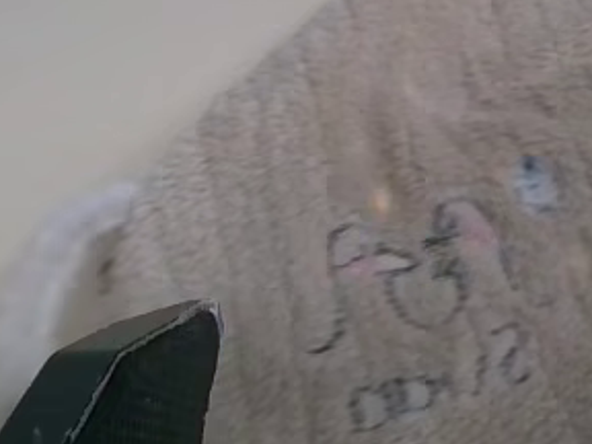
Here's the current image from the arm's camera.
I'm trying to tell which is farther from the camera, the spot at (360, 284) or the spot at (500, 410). The spot at (360, 284)
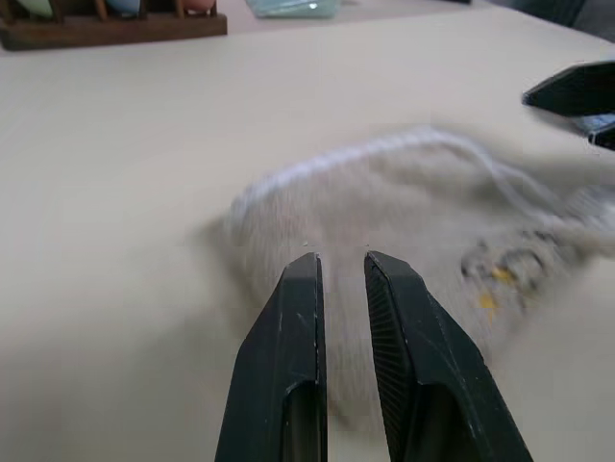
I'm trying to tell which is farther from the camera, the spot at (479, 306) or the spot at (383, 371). The spot at (479, 306)
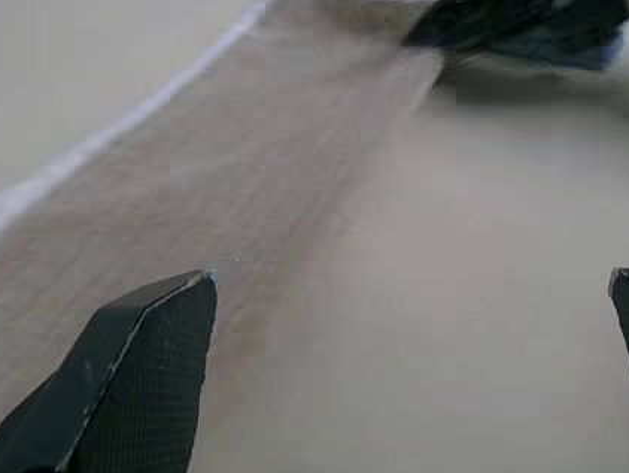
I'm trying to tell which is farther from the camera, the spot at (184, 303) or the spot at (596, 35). The spot at (596, 35)
